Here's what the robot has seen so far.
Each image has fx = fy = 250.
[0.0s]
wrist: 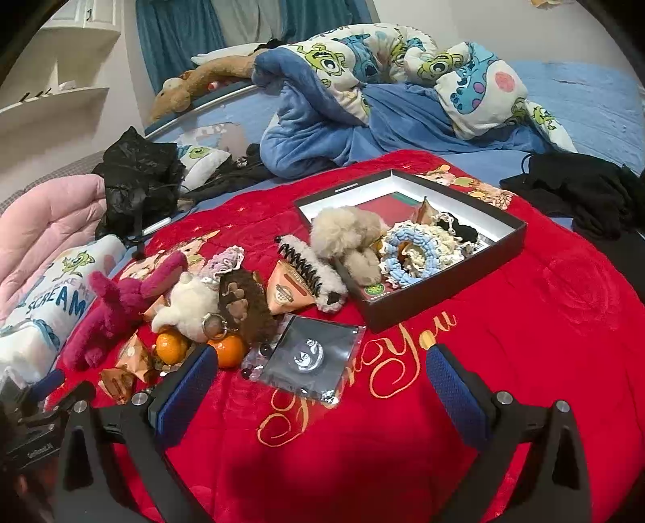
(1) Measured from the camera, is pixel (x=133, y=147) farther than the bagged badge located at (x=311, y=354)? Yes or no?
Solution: Yes
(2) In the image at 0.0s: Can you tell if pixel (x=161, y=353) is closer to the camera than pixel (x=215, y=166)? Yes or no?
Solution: Yes
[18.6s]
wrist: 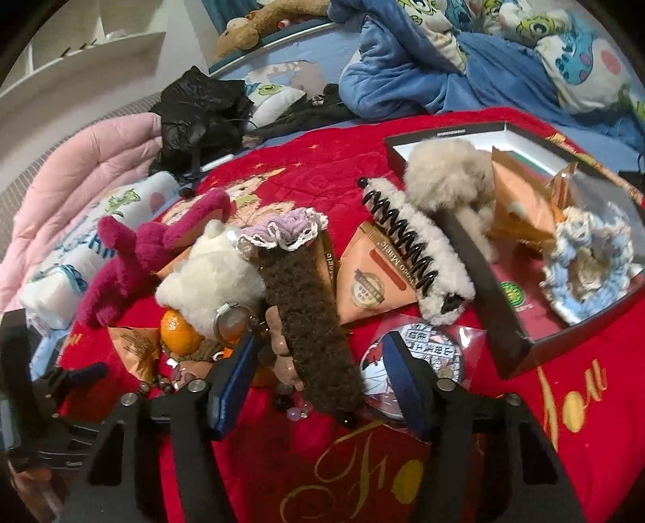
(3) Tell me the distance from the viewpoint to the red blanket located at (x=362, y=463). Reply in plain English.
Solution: That's 8.7 cm.
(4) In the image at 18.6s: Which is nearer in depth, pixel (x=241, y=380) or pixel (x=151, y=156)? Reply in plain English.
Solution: Pixel (x=241, y=380), it seems.
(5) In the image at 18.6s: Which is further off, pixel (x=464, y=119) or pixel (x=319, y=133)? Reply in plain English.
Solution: Pixel (x=319, y=133), it's more distant.
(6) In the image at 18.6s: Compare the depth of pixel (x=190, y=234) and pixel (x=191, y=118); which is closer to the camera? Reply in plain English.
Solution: Pixel (x=190, y=234) is in front.
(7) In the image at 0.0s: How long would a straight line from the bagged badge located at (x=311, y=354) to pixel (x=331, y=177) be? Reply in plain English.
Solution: I'd say 54.4 cm.
